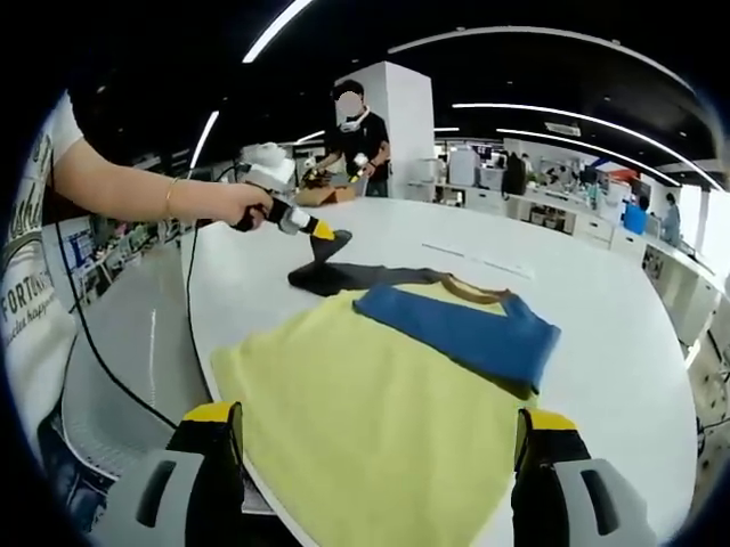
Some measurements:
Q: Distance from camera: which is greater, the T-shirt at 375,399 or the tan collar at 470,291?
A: The tan collar
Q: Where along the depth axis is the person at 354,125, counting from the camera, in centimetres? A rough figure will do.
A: About 136 centimetres
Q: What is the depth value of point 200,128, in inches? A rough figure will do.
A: About 115 inches
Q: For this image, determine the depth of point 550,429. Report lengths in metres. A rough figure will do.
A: About 0.07 metres
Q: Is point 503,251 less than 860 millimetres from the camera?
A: Yes
